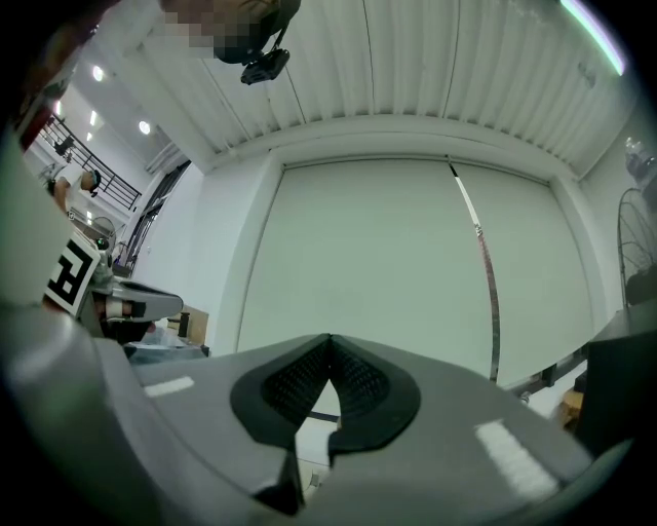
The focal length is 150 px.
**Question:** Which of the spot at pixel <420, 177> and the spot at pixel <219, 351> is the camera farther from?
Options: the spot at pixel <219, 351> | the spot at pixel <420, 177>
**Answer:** the spot at pixel <420, 177>

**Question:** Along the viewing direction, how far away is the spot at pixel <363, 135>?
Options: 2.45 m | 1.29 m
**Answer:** 1.29 m

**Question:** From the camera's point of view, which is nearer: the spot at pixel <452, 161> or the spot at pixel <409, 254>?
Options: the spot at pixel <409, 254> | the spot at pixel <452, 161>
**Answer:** the spot at pixel <409, 254>

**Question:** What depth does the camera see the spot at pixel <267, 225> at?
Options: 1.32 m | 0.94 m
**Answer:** 1.32 m

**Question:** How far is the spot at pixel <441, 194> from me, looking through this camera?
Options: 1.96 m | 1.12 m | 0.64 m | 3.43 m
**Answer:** 1.12 m

